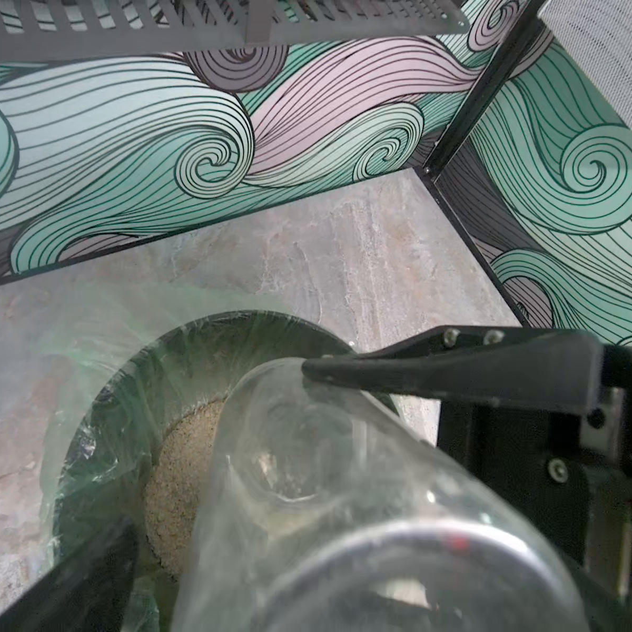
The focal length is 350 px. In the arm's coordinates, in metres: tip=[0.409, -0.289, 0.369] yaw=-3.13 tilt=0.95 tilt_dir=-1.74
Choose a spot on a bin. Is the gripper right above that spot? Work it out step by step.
Bin: at (140, 377)
Going straight down, the gripper lands at: (237, 511)
Error right in the image ≈ -0.077 m
Error up in the image ≈ 0.070 m
Image right, in the arm's axes = (cos(yaw), sin(yaw)) = (cos(-3.13), sin(-3.13)) = (-1.000, -0.012)
Image up, in the arm's axes = (-sin(yaw), cos(yaw)) = (0.012, -1.000)
Move = error right * image right + error up * image up = -0.077 * (-1.000, -0.012) + 0.070 * (0.012, -1.000) = (0.078, -0.069) m
Target = tip + move = (0.409, -0.289) + (0.078, -0.069) = (0.487, -0.358) m
Distance to move = sqrt(0.078^2 + (-0.069)^2) = 0.104 m
Lined up (within 0.02 m)? 0.104 >= 0.02, so no
